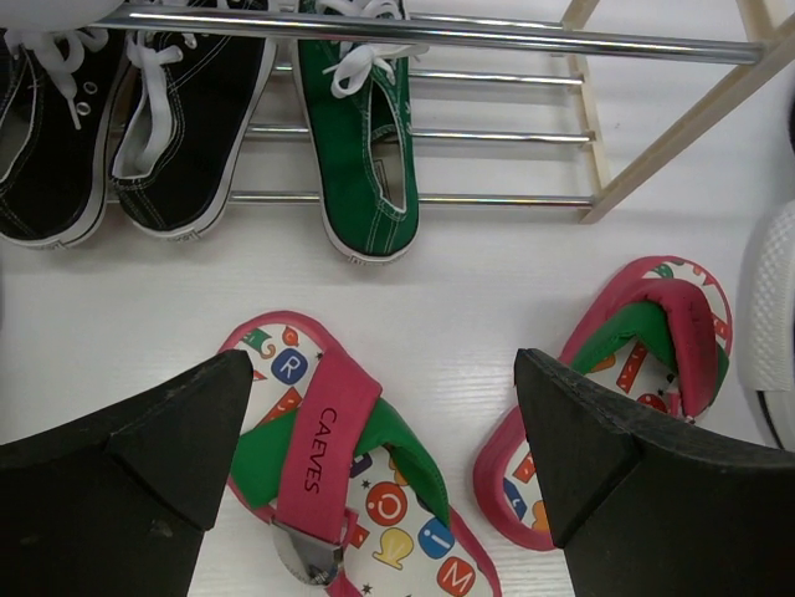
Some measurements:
tcp to the chrome rod at <183, 19> along the approach axis, how far
[A] 10.2 inches
[B] 5.4 inches
Answer: [B] 5.4 inches
Depth reading at the dark sneaker at <200, 86>?
[A] 19.0 inches
[B] 12.3 inches
Answer: [B] 12.3 inches
Sideways move to line up with the green sneaker at <352, 83>, please.
[A] right 0.9 inches
[B] left 0.9 inches
Answer: [B] left 0.9 inches
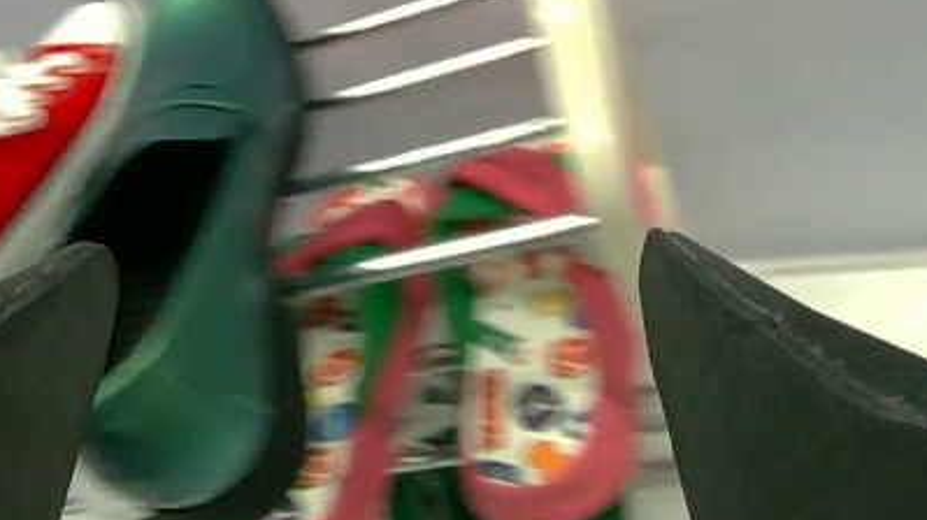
tcp to the glossy dark teal dress shoe at <198, 414> along the approach axis, how far
[A] 1.9 inches
[B] 8.3 inches
[C] 4.0 inches
Answer: [A] 1.9 inches
Sideways move to line up with the glossy dark teal dress shoe at <198, 414>, please.
[A] left 2.6 inches
[B] right 2.6 inches
Answer: [A] left 2.6 inches
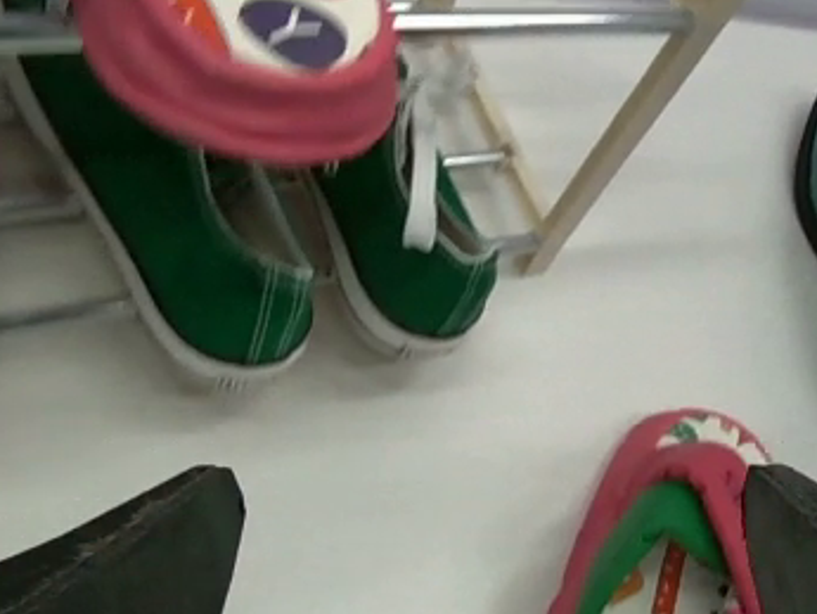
tcp to the green sneaker at <204, 250> along the approach axis, how far
[A] 7.6 inches
[B] 15.3 inches
Answer: [A] 7.6 inches
Sideways move to line up with the green sneaker at <204, 250>, please.
[A] left 4.8 inches
[B] right 4.8 inches
Answer: [A] left 4.8 inches
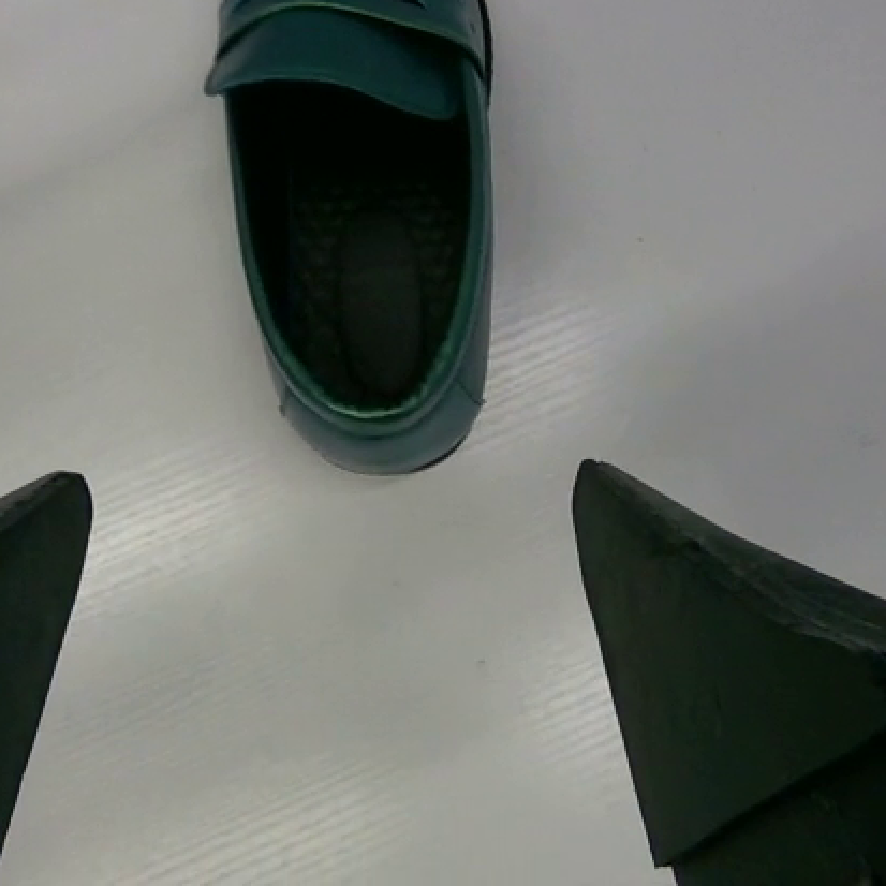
tcp to the glossy dark teal dress shoe at <350, 71> along the approach axis, how far
[A] 6.5 inches
[B] 10.9 inches
Answer: [A] 6.5 inches
